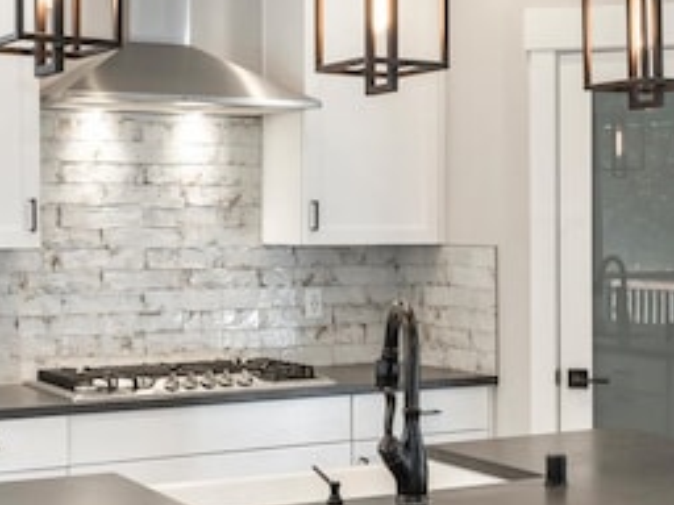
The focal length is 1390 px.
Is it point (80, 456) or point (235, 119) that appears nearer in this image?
point (80, 456)

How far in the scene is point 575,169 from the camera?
15.6 ft

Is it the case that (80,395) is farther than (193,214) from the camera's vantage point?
No

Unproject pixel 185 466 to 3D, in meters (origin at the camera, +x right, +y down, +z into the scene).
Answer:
(-0.48, 0.68, 4.37)

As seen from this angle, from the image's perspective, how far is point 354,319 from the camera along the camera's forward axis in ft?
17.7

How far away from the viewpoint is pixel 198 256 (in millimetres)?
5075

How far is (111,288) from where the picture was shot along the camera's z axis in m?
4.91

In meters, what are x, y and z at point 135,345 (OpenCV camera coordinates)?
(-0.72, 0.33, 4.96)

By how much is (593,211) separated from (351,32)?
3.43 feet

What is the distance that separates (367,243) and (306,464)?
0.88 metres

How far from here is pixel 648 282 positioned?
4.71 meters

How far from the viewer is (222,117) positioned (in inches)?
200

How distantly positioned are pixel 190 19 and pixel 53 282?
3.42 ft

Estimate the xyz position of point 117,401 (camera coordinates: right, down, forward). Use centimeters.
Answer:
(-67, 45, 424)

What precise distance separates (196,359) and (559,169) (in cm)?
147

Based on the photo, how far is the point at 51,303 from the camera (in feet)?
15.7

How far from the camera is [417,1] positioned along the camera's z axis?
199 inches

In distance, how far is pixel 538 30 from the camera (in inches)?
186

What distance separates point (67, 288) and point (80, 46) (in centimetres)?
262

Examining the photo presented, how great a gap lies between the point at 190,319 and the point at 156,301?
154mm

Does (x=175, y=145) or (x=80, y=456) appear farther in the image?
(x=175, y=145)
